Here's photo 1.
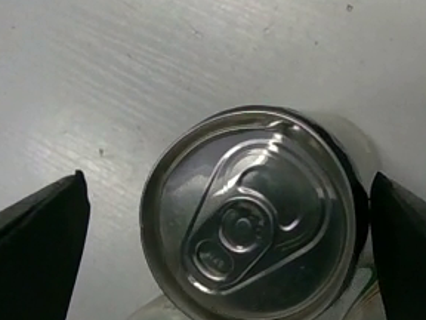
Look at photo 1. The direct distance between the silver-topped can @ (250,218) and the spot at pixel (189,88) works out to 15.7cm.
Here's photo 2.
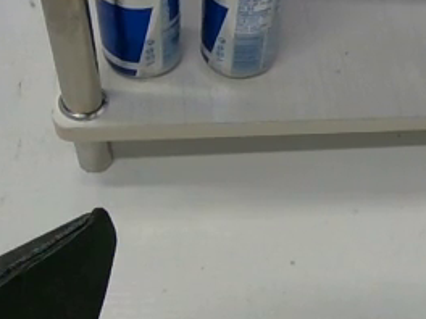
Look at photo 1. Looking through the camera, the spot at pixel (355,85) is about 27.1cm away.
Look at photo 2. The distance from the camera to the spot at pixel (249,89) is 43.6cm.
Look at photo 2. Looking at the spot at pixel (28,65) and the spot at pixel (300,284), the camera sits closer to the spot at pixel (300,284).
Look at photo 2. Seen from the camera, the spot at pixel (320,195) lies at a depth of 46.5cm.
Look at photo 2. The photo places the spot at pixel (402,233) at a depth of 45.0cm.
